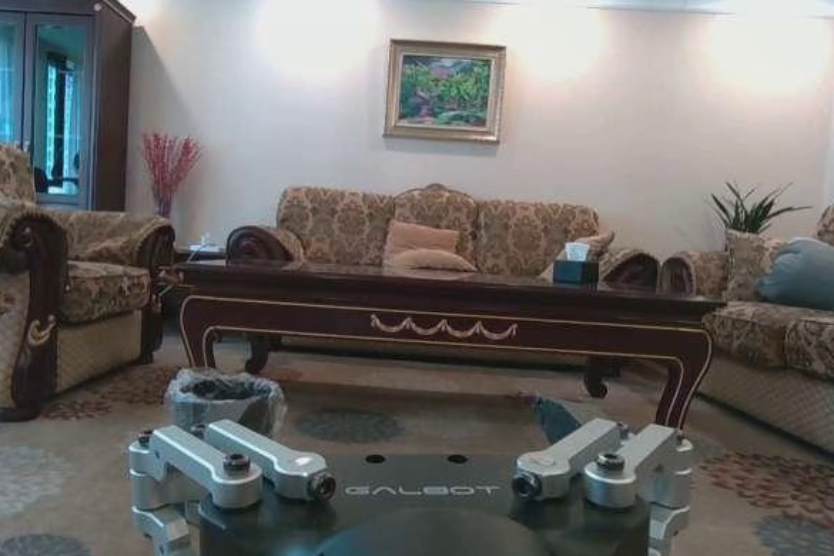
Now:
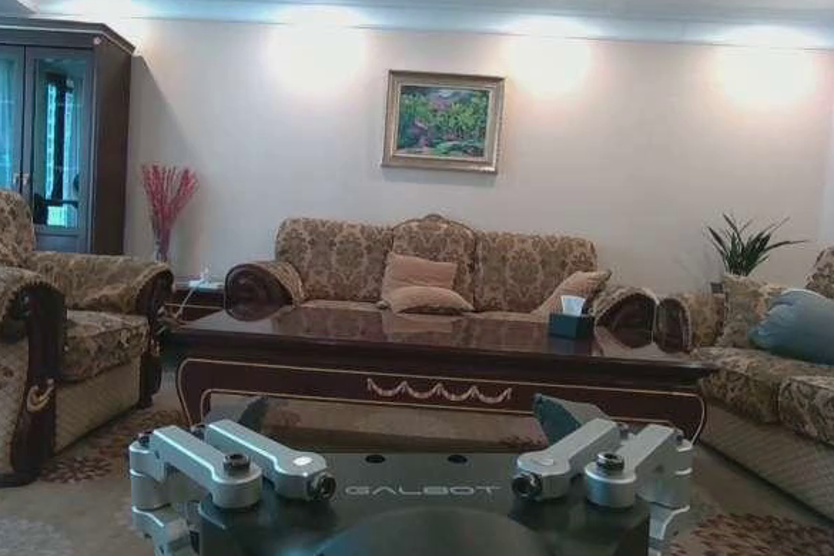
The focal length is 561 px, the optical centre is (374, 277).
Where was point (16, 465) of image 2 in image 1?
[17, 399]
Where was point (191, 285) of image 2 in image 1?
[192, 249]
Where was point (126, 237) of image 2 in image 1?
[127, 206]
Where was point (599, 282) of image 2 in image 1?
[602, 245]
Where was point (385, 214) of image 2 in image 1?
[387, 184]
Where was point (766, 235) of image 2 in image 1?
[769, 202]
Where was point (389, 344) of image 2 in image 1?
[395, 280]
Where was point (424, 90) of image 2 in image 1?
[425, 59]
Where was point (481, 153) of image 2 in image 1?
[483, 122]
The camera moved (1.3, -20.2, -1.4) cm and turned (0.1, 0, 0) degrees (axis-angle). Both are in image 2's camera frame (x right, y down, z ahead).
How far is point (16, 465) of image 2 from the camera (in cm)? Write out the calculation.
Same point in image 1: (17, 399)
Lens distortion: small
Without the rotation = (17, 399) rotated by (-0.1, 0, 0) degrees = (17, 400)
Parallax in y = 400 − 465 = -65 px
Pixels from centre = 400 − 277 = 123 px
Depth = (focal length × move down − pixels from centre × move ahead) ÷ parallax = (561 × (-20.2) − 123 × (-1.4)) ÷ (-65) = (-11332.2 − (-172.2)) ÷ (-65) = -11160 ÷ (-65) = 171.7 cm
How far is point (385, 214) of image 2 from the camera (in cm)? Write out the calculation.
Same point in image 1: (387, 184)
Lens distortion: small
Without the rotation = (387, 184) rotated by (-0.1, 0, 0) degrees = (387, 185)
Parallax in y = 185 − 214 = -29 px
Pixels from centre = 185 − 277 = -92 px
Depth = (focal length × move down − pixels from centre × move ahead) ÷ parallax = (561 × (-20.2) − (-92) × (-1.4)) ÷ (-29) = (-11332.2 − 128.8) ÷ (-29) = -11461 ÷ (-29) = 395.2 cm
